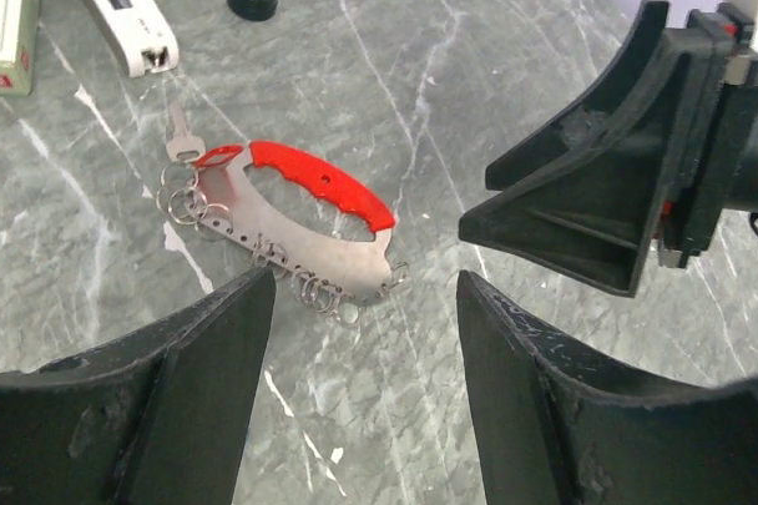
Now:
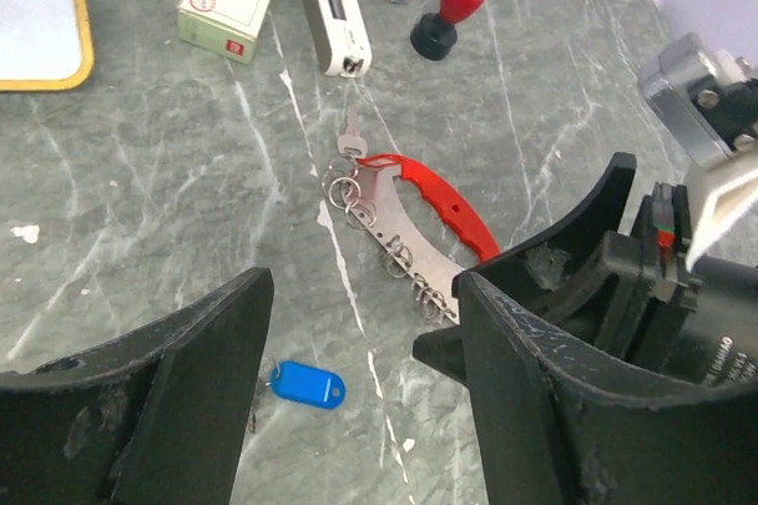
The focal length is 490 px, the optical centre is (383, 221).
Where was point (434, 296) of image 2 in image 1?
[324, 284]
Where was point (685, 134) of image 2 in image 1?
moved
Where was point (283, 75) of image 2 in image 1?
[79, 93]
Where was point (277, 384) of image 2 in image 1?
hidden
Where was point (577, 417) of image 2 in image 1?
on the gripper
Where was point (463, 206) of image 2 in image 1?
[333, 174]
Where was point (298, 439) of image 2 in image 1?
hidden
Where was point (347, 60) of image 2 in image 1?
[147, 53]
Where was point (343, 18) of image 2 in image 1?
[129, 5]
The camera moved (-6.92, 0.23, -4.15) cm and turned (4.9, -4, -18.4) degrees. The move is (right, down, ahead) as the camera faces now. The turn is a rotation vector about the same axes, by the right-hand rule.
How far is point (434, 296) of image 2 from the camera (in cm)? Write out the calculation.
In image 1: (324, 284)
Lens distortion: small
Without the rotation = (324, 284) rotated by (-4.9, 4, 18.4) degrees = (334, 309)
Parallax in x = 334 - 434 = -100 px
Pixels from centre = 334 - 383 = -49 px
Depth = (focal length · move right - pixels from centre · move ahead) / parallax = (490 · (-6.92) - (-49) · (-4.15)) / (-100) = (-3390.8 - 203.35) / (-100) = -3594.15 / (-100) = 35.9 cm
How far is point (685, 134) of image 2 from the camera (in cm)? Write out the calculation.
In image 1: it moved, so can't triangulate
Depth ≈ 16.8 cm
